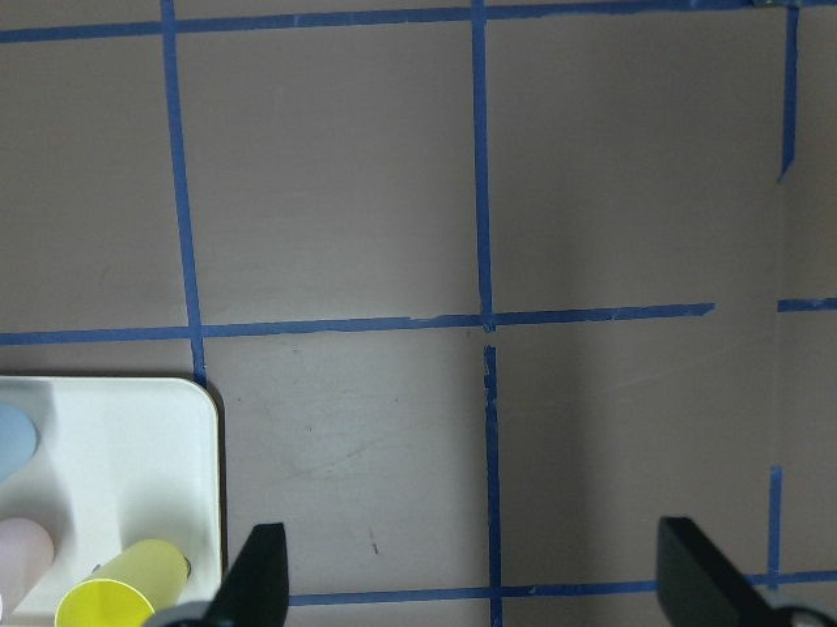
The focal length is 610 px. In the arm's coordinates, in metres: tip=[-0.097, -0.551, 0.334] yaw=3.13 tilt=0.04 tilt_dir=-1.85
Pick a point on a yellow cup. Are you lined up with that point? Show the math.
Yellow cup: at (140, 581)
Spot straight below the gripper: (436, 353)
Error right in the picture ≈ -0.224 m
Error up in the picture ≈ -0.158 m
Picture right, in the arm's axes = (cos(yaw), sin(yaw)) = (cos(3.13), sin(3.13)) = (-1.000, 0.012)
Picture up, in the arm's axes = (-sin(yaw), cos(yaw)) = (-0.012, -1.000)
Move = error right · picture right + error up · picture up = -0.224 · (-1.000, 0.012) + (-0.158) · (-0.012, -1.000) = (0.226, 0.155) m
Goal = tip + move = (-0.097, -0.551) + (0.226, 0.155) = (0.129, -0.396) m
Length of the move = √(0.226² + 0.155²) = 0.274 m
Lined up (within 0.02 m)? 0.274 ≥ 0.02, so no
